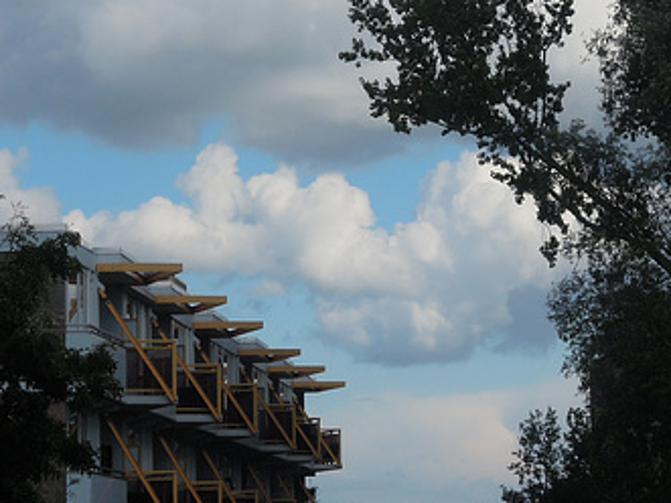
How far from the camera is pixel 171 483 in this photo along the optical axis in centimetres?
5052

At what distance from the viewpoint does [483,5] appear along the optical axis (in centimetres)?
4074

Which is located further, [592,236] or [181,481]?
[181,481]

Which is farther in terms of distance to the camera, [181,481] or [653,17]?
[181,481]

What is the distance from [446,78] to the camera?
4034 centimetres

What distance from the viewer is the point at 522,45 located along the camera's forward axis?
133ft

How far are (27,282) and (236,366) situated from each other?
127ft

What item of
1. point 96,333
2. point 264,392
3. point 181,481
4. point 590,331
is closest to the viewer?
point 590,331

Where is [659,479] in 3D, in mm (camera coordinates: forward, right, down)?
(34864, 6122, 4306)

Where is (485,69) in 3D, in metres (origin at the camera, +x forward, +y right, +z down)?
(40.12, 3.29, -3.98)

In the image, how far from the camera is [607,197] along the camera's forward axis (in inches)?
1528

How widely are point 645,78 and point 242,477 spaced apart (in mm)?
31048

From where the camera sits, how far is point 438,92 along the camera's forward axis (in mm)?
40121

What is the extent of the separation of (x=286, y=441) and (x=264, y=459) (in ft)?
15.3

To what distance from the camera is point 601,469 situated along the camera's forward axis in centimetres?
3781

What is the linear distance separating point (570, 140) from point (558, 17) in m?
3.71

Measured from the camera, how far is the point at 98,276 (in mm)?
48308

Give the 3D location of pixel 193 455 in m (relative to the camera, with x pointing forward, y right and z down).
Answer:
(58.72, -4.57, 6.56)

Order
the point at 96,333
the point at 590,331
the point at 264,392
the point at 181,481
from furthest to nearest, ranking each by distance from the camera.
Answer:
the point at 264,392 → the point at 181,481 → the point at 96,333 → the point at 590,331

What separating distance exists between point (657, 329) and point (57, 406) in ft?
56.9

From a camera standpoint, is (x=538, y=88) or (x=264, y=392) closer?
(x=538, y=88)

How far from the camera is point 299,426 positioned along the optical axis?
67.4m

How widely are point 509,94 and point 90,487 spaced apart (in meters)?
14.6
